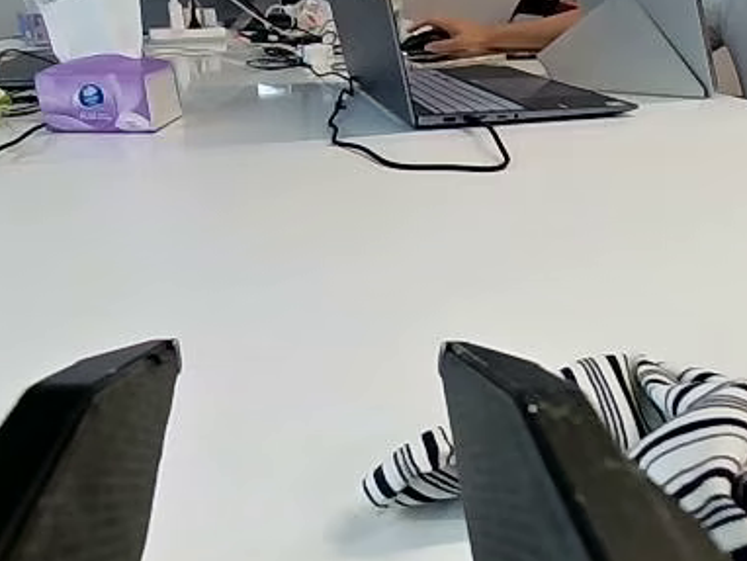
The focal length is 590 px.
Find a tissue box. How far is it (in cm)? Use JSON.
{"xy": [102, 92], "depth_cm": 58.7}
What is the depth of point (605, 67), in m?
0.756
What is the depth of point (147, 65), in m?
0.606
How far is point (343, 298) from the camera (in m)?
0.307
